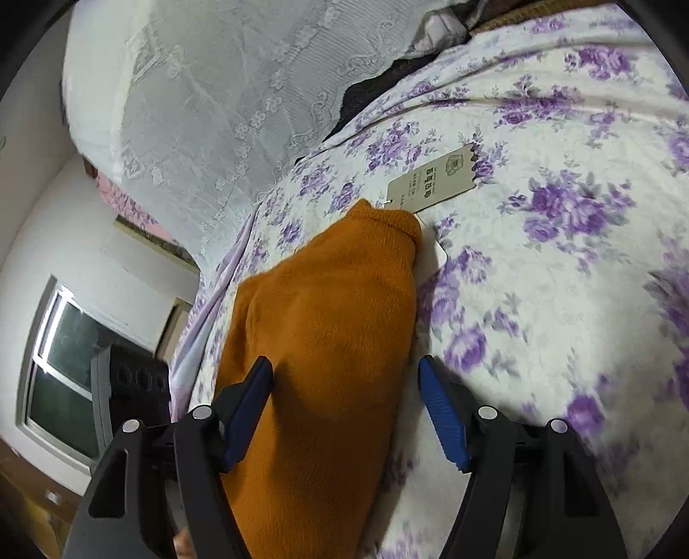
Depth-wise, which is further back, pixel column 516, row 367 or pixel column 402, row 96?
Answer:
Pixel column 402, row 96.
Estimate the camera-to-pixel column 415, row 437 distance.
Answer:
10.3 cm.
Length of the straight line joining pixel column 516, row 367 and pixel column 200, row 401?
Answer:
44.4 cm.
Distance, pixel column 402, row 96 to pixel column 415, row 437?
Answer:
31.0 cm.
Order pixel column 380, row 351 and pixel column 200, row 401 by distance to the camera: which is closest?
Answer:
Pixel column 380, row 351.
